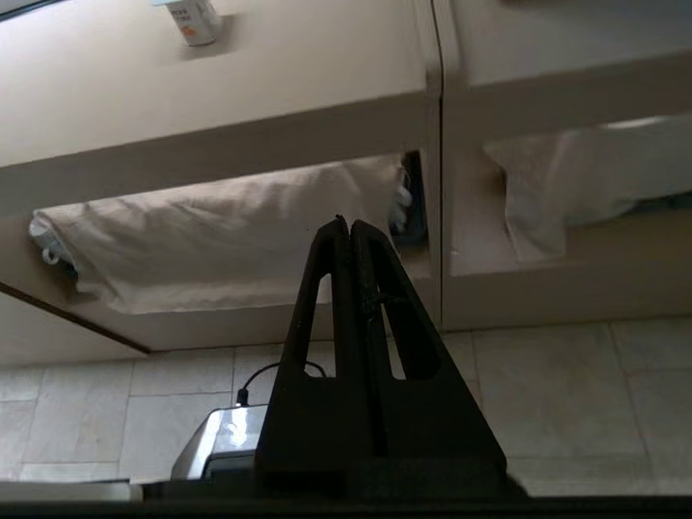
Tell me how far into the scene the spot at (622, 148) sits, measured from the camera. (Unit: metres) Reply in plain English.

From the look of it, the spot at (622, 148) is 0.721m from the camera.

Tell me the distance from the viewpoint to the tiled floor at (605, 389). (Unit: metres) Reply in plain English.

The distance from the camera to the tiled floor at (605, 389) is 1.133m.

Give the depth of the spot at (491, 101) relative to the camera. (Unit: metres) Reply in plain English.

Measured from the camera, the spot at (491, 101) is 0.467m away.

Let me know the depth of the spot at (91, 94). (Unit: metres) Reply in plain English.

The photo places the spot at (91, 94) at a depth of 0.540m.

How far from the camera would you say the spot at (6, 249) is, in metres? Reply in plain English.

Along the camera's viewing axis, the spot at (6, 249) is 0.871m out.

